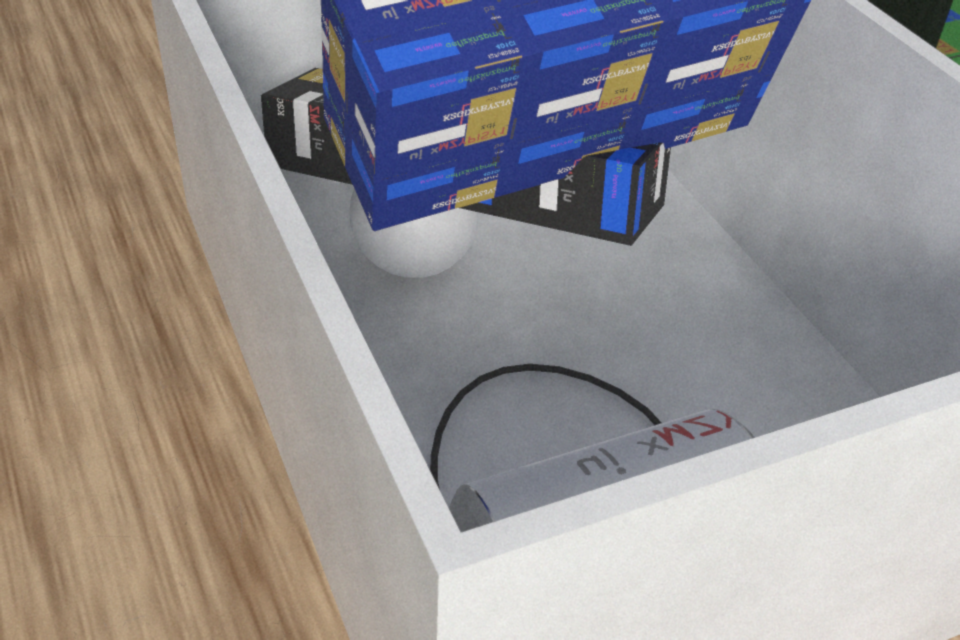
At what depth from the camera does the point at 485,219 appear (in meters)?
0.647

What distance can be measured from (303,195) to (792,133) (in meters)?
0.284

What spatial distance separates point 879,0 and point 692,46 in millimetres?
2409

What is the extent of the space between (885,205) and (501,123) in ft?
0.667

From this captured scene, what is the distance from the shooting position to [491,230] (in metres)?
0.640

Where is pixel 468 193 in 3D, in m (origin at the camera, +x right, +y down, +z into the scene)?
(-0.005, -0.054, 0.464)

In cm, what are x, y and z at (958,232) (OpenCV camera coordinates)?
(20.8, -3.8, 47.6)

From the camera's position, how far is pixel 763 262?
620 mm

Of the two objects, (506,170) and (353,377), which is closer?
(353,377)

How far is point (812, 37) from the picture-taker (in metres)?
0.535

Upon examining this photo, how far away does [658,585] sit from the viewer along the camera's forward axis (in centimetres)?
31.8

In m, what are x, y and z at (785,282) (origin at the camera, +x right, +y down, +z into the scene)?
(0.169, -0.021, 0.605)

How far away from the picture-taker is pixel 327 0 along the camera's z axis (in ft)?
1.353

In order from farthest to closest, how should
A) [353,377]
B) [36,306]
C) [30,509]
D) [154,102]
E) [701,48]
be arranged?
[154,102] > [36,306] > [30,509] > [701,48] > [353,377]

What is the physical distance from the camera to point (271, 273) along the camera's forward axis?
1.320 ft

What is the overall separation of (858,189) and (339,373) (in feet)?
1.033

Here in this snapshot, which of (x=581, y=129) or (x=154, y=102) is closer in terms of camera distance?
(x=581, y=129)

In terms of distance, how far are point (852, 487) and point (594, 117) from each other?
0.194 meters

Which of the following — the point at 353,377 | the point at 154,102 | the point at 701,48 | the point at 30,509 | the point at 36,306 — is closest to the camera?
the point at 353,377

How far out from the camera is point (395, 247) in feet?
1.852

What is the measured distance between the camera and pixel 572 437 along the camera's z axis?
0.524 meters

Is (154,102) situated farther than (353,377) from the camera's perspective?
Yes

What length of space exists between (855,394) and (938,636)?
0.140m
